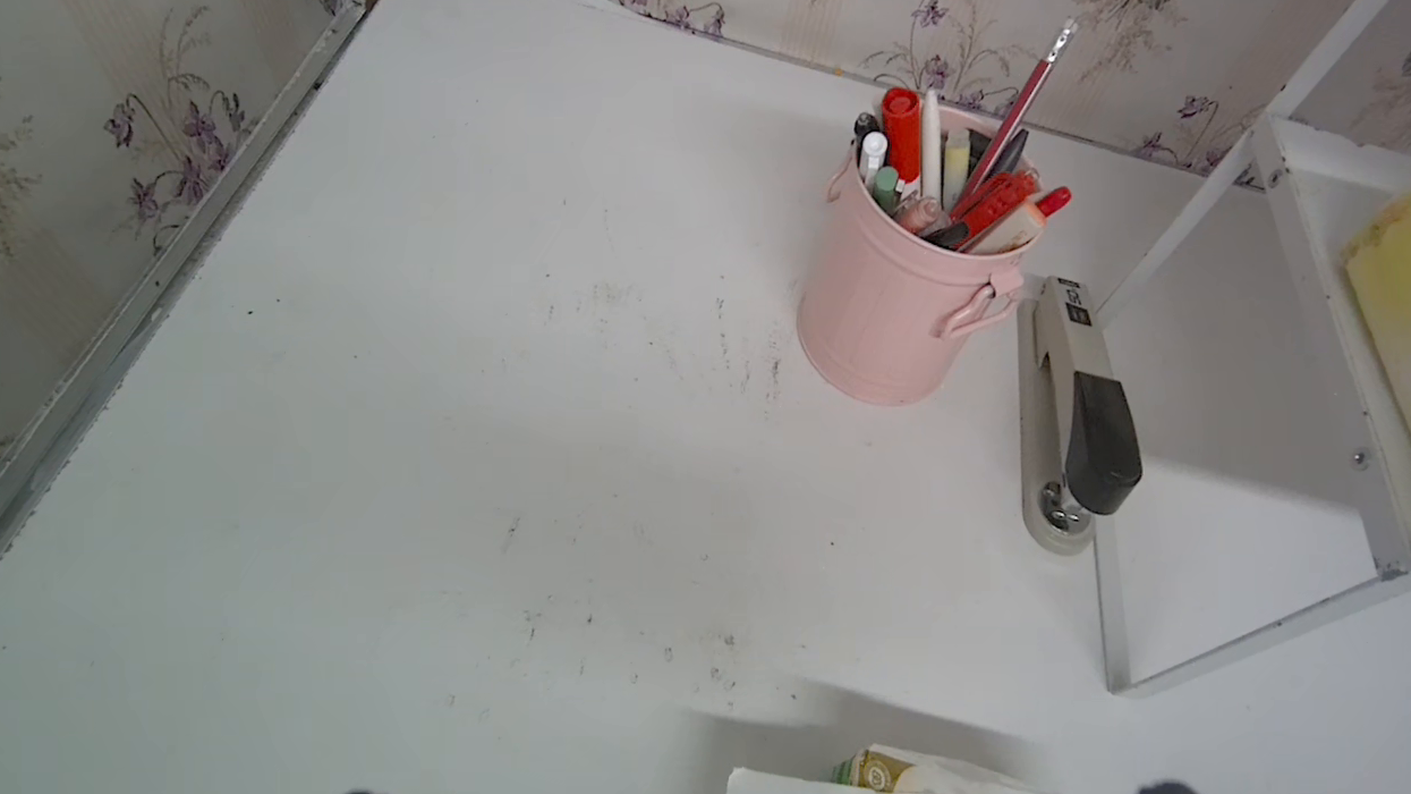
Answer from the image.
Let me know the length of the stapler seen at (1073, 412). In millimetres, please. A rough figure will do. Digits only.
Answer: 142
